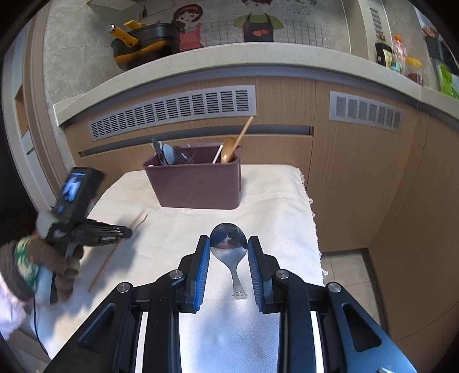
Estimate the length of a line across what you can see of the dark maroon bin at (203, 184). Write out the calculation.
Physical size ≈ 13.1 cm
Edges: (191, 144), (191, 208)
Size in the image = 208 − 144 = 64 px
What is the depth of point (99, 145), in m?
0.507
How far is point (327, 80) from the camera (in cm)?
31.4
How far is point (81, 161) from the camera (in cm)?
56.5
